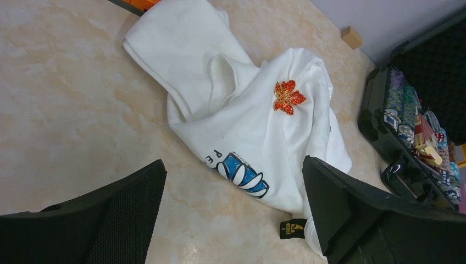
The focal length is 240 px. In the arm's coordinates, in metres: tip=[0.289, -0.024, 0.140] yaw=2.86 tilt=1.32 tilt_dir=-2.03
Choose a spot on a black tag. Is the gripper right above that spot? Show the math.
Black tag: at (292, 227)
Going straight down, the gripper lands at: (169, 189)
Gap right in the image: about 0.154 m
Gap up in the image: about -0.036 m
Image right, in the arm's axes = (cos(yaw), sin(yaw)) = (cos(2.86), sin(2.86)) = (-0.961, 0.278)
Image up, in the arm's axes = (-sin(yaw), cos(yaw)) = (-0.278, -0.961)
Move = gap right * image right + gap up * image up = 0.154 * (-0.961, 0.278) + (-0.036) * (-0.278, -0.961) = (-0.138, 0.077) m
Target = tip + move = (0.289, -0.024) + (-0.138, 0.077) = (0.151, 0.053) m
Length of the move = sqrt((-0.138)^2 + 0.077^2) = 0.158 m
Lined up (within 0.02 m)? 0.158 >= 0.02, so no
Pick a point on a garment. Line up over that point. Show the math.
Garment: at (253, 141)
Going straight down, the gripper lands at: (169, 189)
Gap right in the image: about 0.075 m
Gap up in the image: about 0.054 m
Image right, in the arm's axes = (cos(yaw), sin(yaw)) = (cos(2.86), sin(2.86)) = (-0.961, 0.278)
Image up, in the arm's axes = (-sin(yaw), cos(yaw)) = (-0.278, -0.961)
Move = gap right * image right + gap up * image up = 0.075 * (-0.961, 0.278) + 0.054 * (-0.278, -0.961) = (-0.087, -0.031) m
Target = tip + move = (0.289, -0.024) + (-0.087, -0.031) = (0.202, -0.055) m
Length of the move = sqrt((-0.087)^2 + (-0.031)^2) = 0.092 m
Lined up already (within 0.02 m)? 0.092 >= 0.02, so no
